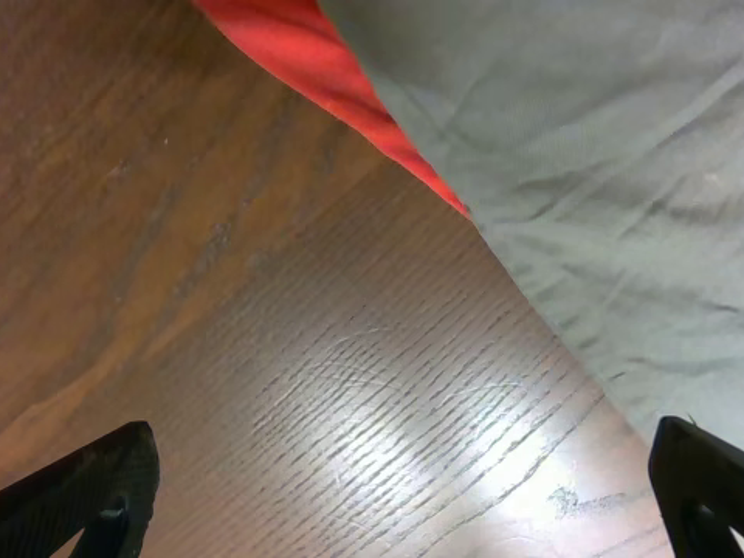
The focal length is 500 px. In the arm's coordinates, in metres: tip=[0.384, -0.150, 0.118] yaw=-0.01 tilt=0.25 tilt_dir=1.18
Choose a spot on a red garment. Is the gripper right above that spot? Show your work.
Red garment: pixel (278, 30)
Where the gripper would land: (374, 301)
Offset right in the picture ≈ -0.034 m
Offset up in the picture ≈ 0.105 m
Picture right, in the arm's axes = (cos(yaw), sin(yaw)) = (cos(-0.01), sin(-0.01)) = (1.000, -0.010)
Picture up, in the arm's axes = (-sin(yaw), cos(yaw)) = (0.010, 1.000)
Move = offset right × picture right + offset up × picture up = -0.034 × (1.000, -0.010) + 0.105 × (0.010, 1.000) = (-0.033, 0.105) m
Goal = tip + move = (0.384, -0.150) + (-0.033, 0.105) = (0.351, -0.045) m
Distance to move = √((-0.033)² + 0.105²) = 0.110 m
Lined up (within 0.02 m)? 0.110 ≥ 0.02, so no
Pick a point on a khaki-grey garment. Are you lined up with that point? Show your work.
Khaki-grey garment: pixel (657, 137)
Where the gripper would land: (374, 301)
Offset right in the picture ≈ 0.109 m
Offset up in the picture ≈ 0.068 m
Picture right, in the arm's axes = (cos(yaw), sin(yaw)) = (cos(-0.01), sin(-0.01)) = (1.000, -0.010)
Picture up, in the arm's axes = (-sin(yaw), cos(yaw)) = (0.010, 1.000)
Move = offset right × picture right + offset up × picture up = 0.109 × (1.000, -0.010) + 0.068 × (0.010, 1.000) = (0.110, 0.067) m
Goal = tip + move = (0.384, -0.150) + (0.110, 0.067) = (0.494, -0.083) m
Distance to move = √(0.110² + 0.067²) = 0.129 m
Lined up (within 0.02 m)? 0.129 ≥ 0.02, so no
